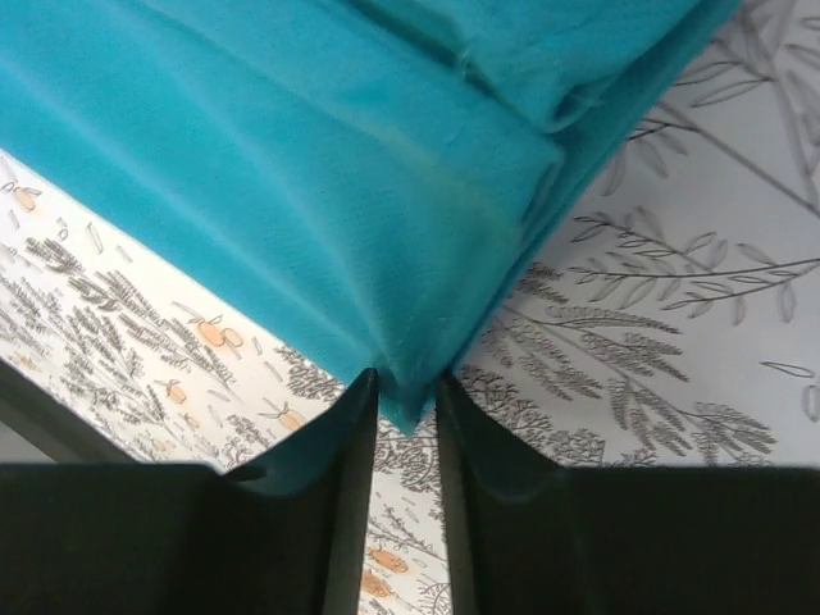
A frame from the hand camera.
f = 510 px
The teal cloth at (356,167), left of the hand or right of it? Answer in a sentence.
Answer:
The side of the gripper that the teal cloth at (356,167) is on is the left.
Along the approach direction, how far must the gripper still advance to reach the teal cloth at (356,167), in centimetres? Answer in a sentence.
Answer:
Ignoring sideways offset, the teal cloth at (356,167) is ahead of the fingertips along the gripper's pointing direction by 2.1 cm.
